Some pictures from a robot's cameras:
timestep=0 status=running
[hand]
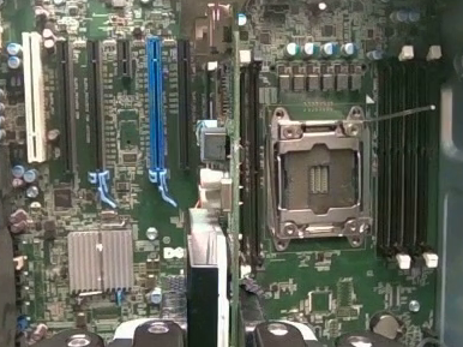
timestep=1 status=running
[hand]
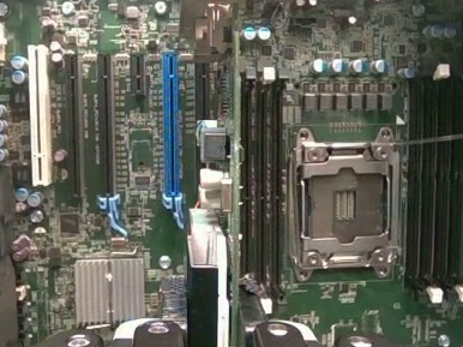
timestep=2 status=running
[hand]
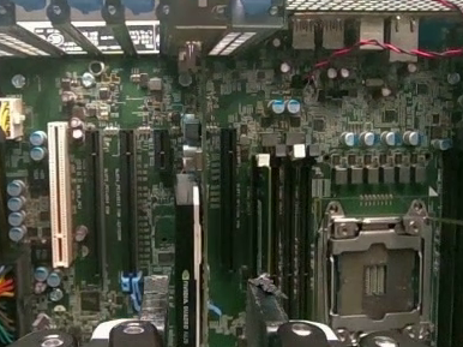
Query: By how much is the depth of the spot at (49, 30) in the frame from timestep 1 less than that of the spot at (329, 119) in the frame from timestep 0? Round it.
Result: 0.06m
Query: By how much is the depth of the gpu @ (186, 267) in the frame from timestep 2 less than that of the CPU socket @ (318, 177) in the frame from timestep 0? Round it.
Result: 0.12m
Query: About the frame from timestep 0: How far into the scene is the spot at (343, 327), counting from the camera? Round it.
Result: approximately 0.37m
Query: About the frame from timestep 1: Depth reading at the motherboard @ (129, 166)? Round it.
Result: approximately 0.30m
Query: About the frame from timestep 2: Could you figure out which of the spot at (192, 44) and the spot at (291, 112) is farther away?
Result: the spot at (291, 112)
